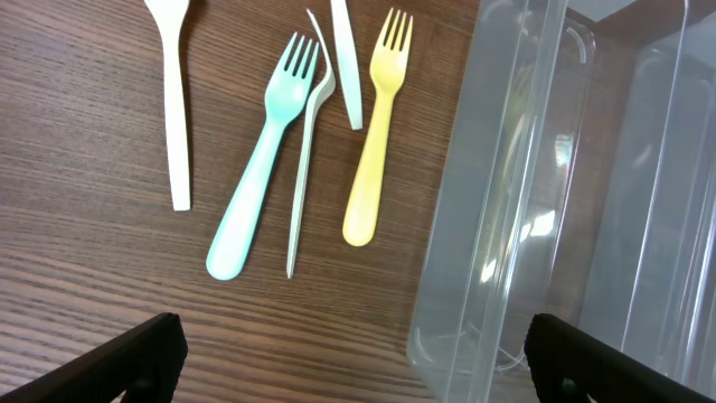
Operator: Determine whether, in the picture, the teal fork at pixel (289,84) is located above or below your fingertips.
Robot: above
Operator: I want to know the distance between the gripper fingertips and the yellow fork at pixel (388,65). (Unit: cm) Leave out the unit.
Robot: 20
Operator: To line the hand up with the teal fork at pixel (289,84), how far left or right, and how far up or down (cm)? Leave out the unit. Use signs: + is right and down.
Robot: (-4, -4)
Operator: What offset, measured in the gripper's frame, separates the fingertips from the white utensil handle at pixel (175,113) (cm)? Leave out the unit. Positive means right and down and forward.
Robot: (-11, -2, +15)
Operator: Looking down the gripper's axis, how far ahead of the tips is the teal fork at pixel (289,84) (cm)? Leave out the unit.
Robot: 17
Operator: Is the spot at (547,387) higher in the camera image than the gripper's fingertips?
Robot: no
